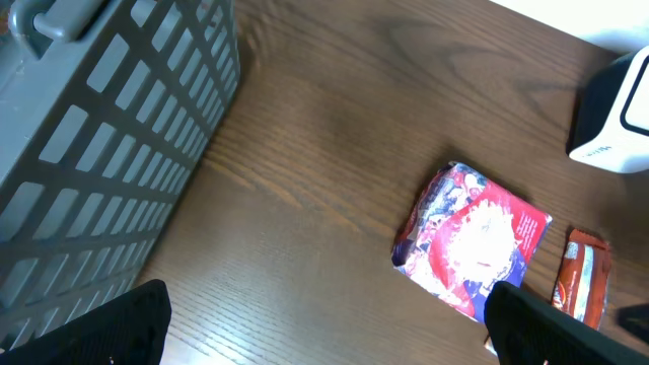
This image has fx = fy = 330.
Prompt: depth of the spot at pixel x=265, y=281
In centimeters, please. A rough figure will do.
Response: Approximately 36 centimeters.

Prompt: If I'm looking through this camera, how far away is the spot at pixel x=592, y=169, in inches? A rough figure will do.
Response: Approximately 16 inches.

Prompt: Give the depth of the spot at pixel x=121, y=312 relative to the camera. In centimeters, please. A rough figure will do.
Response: Somewhere near 7 centimeters.

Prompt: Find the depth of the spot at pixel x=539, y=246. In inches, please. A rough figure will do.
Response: Roughly 15 inches from the viewpoint.

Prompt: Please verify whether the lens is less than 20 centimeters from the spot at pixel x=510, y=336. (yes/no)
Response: Yes

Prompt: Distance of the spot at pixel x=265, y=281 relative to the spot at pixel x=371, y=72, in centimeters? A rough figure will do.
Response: It's about 28 centimeters.

